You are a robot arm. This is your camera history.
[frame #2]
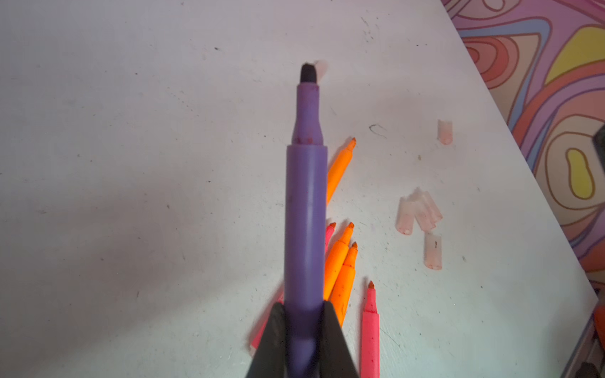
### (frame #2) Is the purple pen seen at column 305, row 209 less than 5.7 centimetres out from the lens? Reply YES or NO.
NO.

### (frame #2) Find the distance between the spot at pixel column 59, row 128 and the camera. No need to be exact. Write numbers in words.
Seventeen centimetres.

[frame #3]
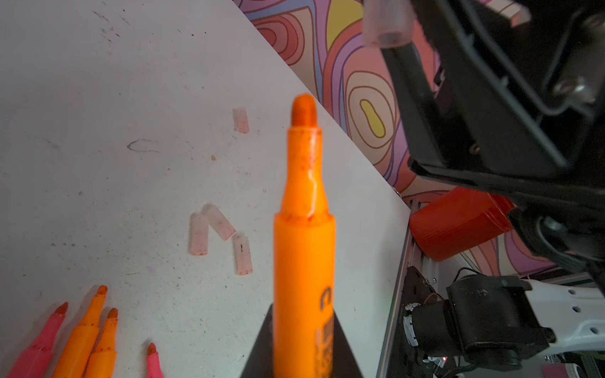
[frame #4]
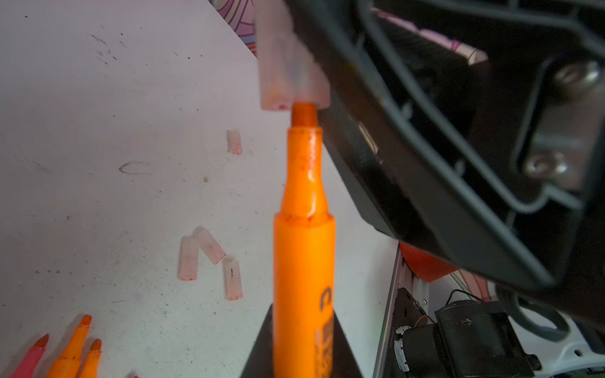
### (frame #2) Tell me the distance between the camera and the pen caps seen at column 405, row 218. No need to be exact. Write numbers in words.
Twenty-eight centimetres.

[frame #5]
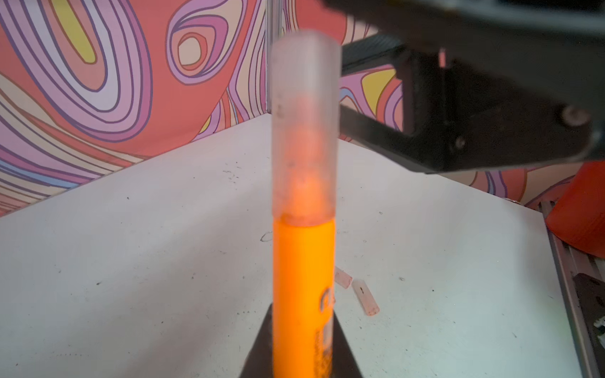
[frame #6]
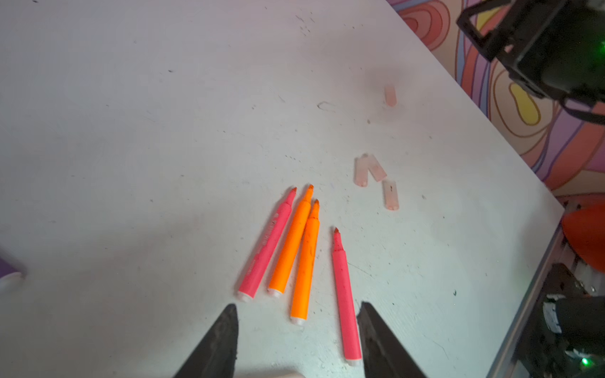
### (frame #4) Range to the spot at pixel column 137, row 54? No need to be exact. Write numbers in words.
Thirty-three centimetres.

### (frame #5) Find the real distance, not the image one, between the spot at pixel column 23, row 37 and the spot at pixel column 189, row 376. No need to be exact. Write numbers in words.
Forty-nine centimetres.

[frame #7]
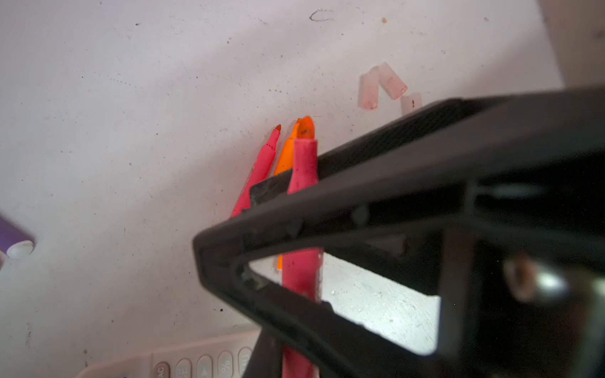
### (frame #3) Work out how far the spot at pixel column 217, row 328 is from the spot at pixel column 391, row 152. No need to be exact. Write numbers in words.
Fifty centimetres.

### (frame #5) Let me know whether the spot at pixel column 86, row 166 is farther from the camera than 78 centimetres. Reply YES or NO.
NO.

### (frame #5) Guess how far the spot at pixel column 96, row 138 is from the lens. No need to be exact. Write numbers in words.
Forty-five centimetres.

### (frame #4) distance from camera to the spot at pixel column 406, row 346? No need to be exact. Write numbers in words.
Thirty-four centimetres.

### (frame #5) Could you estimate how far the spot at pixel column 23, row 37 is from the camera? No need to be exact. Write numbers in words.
Thirty-four centimetres.

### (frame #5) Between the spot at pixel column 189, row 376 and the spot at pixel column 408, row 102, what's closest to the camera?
The spot at pixel column 408, row 102.

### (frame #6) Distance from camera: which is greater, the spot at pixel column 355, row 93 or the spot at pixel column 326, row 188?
The spot at pixel column 355, row 93.

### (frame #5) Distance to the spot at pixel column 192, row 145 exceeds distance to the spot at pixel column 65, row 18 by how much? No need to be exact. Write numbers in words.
Twenty centimetres.

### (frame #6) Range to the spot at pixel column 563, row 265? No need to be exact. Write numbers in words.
Forty centimetres.

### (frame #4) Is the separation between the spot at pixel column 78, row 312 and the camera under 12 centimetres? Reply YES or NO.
NO.

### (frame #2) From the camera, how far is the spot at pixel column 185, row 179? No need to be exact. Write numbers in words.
Twenty centimetres.

